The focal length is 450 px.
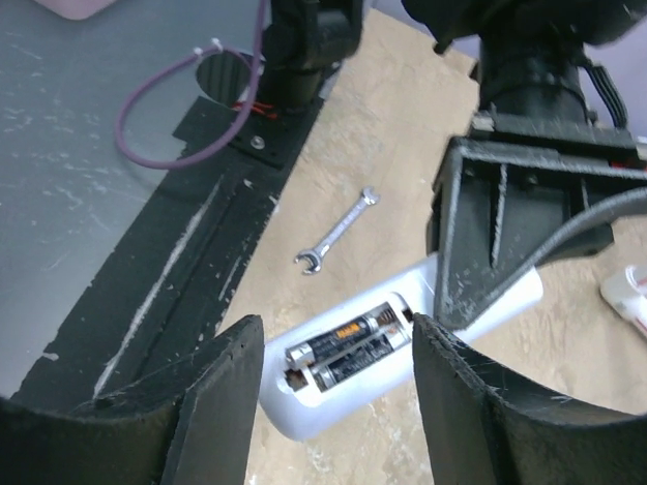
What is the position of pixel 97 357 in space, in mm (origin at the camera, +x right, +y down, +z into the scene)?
(-174, 89, 352)

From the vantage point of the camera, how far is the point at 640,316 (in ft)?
1.62

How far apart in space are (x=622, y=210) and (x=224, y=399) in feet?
0.65

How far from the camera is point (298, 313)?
0.41 metres

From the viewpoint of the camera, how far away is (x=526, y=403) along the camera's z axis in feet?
0.23

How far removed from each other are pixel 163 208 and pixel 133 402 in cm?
37.7

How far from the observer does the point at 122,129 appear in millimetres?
454

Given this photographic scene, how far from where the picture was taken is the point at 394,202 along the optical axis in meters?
0.51

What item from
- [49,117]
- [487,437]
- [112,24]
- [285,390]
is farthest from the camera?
[112,24]

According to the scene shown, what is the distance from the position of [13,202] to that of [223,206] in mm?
174

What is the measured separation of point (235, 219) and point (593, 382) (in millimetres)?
411

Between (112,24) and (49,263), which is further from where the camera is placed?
(112,24)

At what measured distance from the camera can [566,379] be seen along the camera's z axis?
1.491ft

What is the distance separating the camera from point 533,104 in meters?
0.23

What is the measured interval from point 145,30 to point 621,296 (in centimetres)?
62.6

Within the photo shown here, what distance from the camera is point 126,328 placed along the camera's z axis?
367 mm

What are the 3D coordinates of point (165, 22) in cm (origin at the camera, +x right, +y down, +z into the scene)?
(-18.7, -26.1, 53.9)

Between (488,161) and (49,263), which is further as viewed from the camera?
(49,263)

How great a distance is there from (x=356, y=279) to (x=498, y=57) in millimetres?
248

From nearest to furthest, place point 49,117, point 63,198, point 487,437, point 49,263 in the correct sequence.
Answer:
1. point 487,437
2. point 49,263
3. point 63,198
4. point 49,117

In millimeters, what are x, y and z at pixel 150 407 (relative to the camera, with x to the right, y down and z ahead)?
(-26, 25, 68)

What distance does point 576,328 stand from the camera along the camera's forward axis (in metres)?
0.49

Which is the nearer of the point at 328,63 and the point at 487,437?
the point at 487,437
